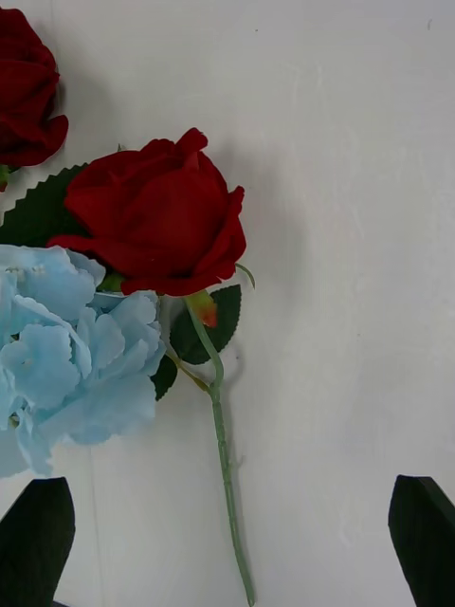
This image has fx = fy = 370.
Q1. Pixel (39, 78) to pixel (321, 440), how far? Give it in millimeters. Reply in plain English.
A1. Straight-line distance, pixel (39, 78) to pixel (321, 440): 249 millimeters.

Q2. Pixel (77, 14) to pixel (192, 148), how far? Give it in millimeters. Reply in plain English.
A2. Straight-line distance, pixel (77, 14) to pixel (192, 148): 112 millimeters.

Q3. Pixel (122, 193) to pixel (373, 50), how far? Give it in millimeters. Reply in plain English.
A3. Straight-line distance, pixel (122, 193) to pixel (373, 50): 127 millimeters.

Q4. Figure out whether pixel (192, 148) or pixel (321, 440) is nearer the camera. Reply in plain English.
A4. Out of pixel (321, 440) and pixel (192, 148), closest to the camera is pixel (192, 148).

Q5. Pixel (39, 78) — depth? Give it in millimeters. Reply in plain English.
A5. The camera is separated from pixel (39, 78) by 176 millimeters.

